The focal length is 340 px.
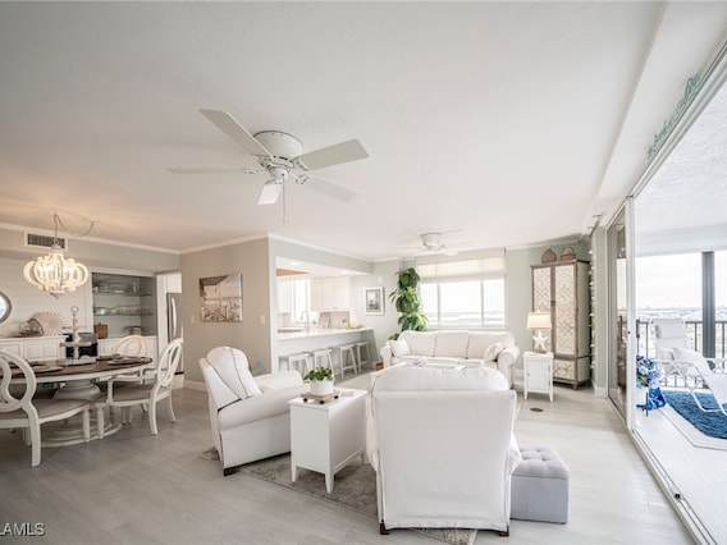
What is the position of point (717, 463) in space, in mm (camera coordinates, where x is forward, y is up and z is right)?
(2876, -1628, 3010)

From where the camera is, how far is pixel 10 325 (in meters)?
5.08

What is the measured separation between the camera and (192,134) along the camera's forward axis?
2.28 metres

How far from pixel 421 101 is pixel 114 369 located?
3976 mm

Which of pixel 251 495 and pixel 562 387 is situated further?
pixel 562 387

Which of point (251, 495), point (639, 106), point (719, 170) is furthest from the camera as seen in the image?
point (719, 170)

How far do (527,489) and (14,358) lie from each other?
4.20m

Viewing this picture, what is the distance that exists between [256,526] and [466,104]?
9.55 ft

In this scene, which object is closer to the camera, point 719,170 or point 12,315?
point 719,170

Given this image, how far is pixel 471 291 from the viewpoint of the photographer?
7.44 metres

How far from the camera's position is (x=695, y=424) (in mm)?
3769

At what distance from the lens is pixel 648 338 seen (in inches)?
219

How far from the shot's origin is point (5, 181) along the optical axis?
301 cm

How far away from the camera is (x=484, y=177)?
315 cm

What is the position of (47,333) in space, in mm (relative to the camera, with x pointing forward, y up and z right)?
(5314, -942, -4867)

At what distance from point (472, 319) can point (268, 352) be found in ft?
14.4

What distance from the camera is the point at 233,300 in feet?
18.7

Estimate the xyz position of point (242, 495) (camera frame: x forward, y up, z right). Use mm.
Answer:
(2561, -1672, -903)

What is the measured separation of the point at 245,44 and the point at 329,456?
8.50ft

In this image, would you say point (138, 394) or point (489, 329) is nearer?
point (138, 394)

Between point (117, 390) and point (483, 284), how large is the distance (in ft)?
21.3

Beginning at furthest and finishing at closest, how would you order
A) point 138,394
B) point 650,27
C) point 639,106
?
point 138,394 > point 639,106 > point 650,27

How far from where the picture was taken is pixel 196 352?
246 inches
